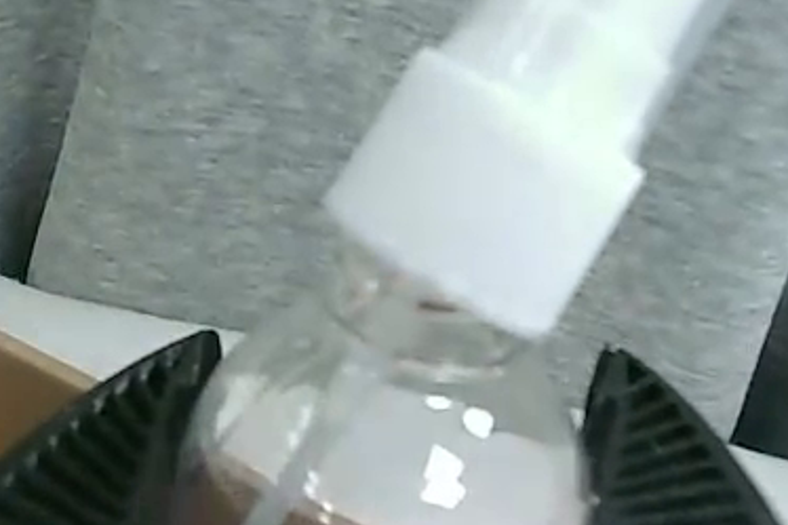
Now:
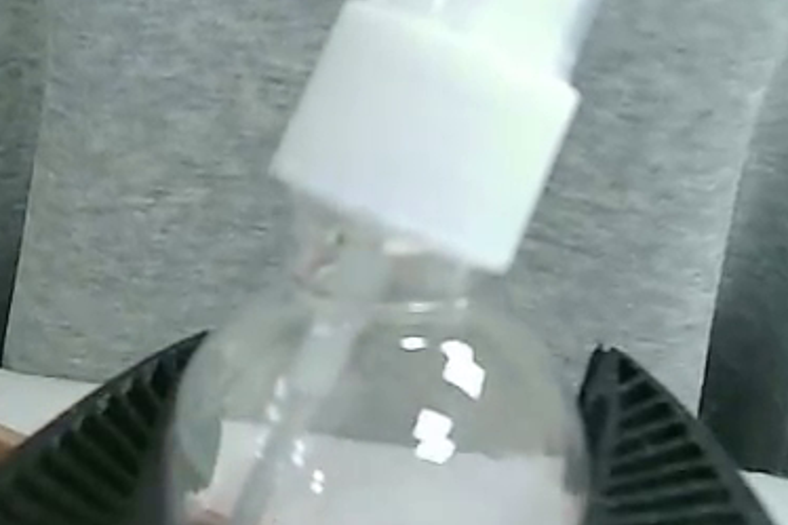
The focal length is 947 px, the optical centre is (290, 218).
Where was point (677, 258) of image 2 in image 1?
[754, 239]
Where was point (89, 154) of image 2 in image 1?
[141, 73]
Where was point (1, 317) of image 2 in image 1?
[26, 232]
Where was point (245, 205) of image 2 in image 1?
[302, 142]
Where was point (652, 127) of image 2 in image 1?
[751, 99]
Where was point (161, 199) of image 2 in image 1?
[214, 126]
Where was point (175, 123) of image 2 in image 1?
[238, 48]
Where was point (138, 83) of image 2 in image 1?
[201, 1]
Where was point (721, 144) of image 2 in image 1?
out of view
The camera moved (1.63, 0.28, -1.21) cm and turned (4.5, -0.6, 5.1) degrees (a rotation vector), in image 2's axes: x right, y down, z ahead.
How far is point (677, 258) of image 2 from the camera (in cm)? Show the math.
Same point in image 1: (754, 239)
Lens distortion: small
Without the rotation = (754, 239) rotated by (-4.5, 0.6, -5.1) degrees = (771, 272)
Disparity in x = 771 − 677 = 94 px
Pixels from centre = 771 − 290 = 481 px
Depth = (focal length × move right − pixels from centre × move ahead) ÷ disparity = (947 × 1.63 − 481 × (-1.21)) ÷ 94 = (1543.61 − (-582.01)) ÷ 94 = 2125.62 ÷ 94 = 22.6 cm
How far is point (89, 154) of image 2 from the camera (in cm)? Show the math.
Same point in image 1: (141, 73)
Lens distortion: small
Without the rotation = (141, 73) rotated by (-4.5, 0.6, -5.1) degrees = (143, 162)
Disparity in x = 143 − 89 = 54 px
Pixels from centre = 143 − 290 = -147 px
Depth = (focal length × move right − pixels from centre × move ahead) ÷ disparity = (947 × 1.63 − (-147) × (-1.21)) ÷ 54 = (1543.61 − 177.87) ÷ 54 = 1365.74 ÷ 54 = 25.3 cm
